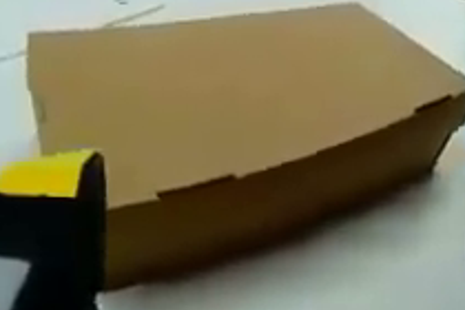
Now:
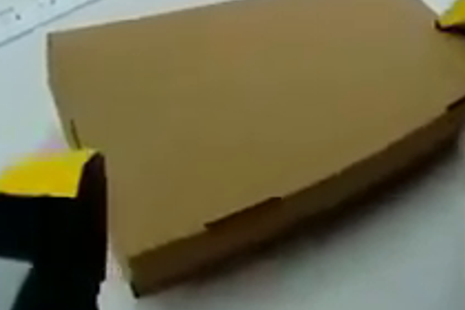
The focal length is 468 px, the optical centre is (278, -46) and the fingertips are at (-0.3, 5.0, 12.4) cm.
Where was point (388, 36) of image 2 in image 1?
[357, 52]
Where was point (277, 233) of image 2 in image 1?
[247, 236]
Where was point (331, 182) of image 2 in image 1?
[297, 173]
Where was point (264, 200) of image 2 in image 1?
[220, 178]
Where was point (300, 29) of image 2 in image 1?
[268, 41]
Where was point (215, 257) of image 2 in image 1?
[185, 252]
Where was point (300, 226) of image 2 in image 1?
[271, 236]
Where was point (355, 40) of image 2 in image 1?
[322, 52]
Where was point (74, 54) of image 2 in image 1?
[54, 55]
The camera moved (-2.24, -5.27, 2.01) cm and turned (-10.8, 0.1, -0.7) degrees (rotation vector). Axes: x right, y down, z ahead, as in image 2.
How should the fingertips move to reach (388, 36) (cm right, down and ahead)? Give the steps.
Match in image 1: (357, 52)
Lens distortion: small
With the camera's turn undone = (357, 52) rotated by (10.8, -0.1, 0.7) degrees = (354, -37)
Shift in y = -37 − 36 = -73 px
Pixels from centre = -37 − (-46) = 9 px
Depth = (focal length × move down − pixels from centre × move ahead) / shift = (468 × (-5.27) − 9 × 2.01) / (-73) = (-2466.36 − 18.09) / (-73) = -2484.45 / (-73) = 34.0 cm
Right of the camera ≈ 8.3 cm
Down from the camera ≈ 6.2 cm
Offset = (right, down, depth) − fingertips = (8.3, 6.2, 34.0) − (-0.3, 5.0, 12.4) = (8.6, 1.2, 21.6) cm
Would the fingertips close on that exact spot? no
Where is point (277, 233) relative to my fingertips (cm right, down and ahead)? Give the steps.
Match in image 1: (247, 236)
Lens distortion: large, but it has little effect on this depth
With the camera's turn undone = (247, 236) rotated by (10.8, -0.1, 0.7) degrees = (246, 127)
Shift in y = 127 − 233 = -106 px
Pixels from centre = 127 − (-46) = 173 px
Depth = (focal length × move down − pixels from centre × move ahead) / shift = (468 × (-5.27) − 173 × 2.01) / (-106) = (-2466.36 − 347.73) / (-106) = -2814.09 / (-106) = 26.5 cm
Right of the camera ≈ 0.0 cm
Down from the camera ≈ 18.1 cm
Offset = (right, down, depth) − fingertips = (0.0, 18.1, 26.5) − (-0.3, 5.0, 12.4) = (0.3, 13.1, 14.1) cm
Would the fingertips close on that exact spot? no
